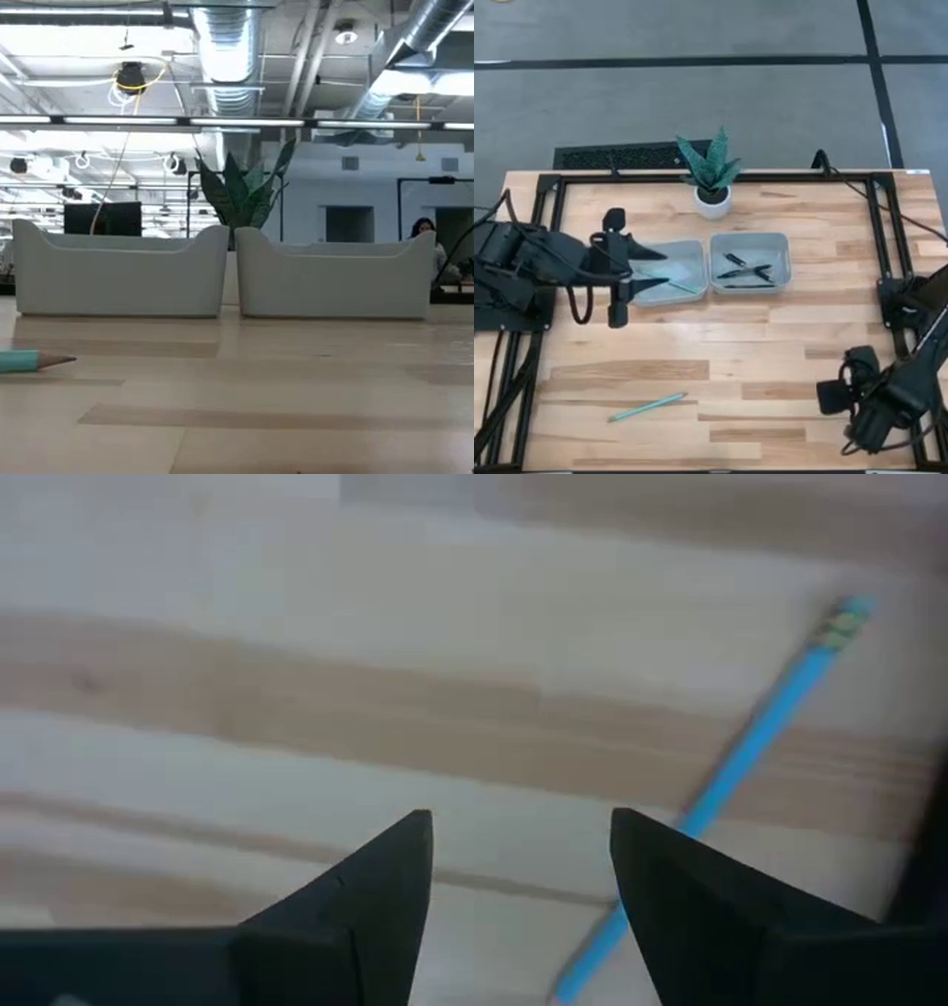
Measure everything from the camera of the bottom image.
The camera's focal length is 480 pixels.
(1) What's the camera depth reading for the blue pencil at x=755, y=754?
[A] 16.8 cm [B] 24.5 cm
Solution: [A]
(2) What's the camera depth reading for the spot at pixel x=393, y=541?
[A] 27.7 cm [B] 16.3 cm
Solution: [B]
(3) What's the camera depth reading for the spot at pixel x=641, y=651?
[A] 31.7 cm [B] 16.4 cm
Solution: [B]
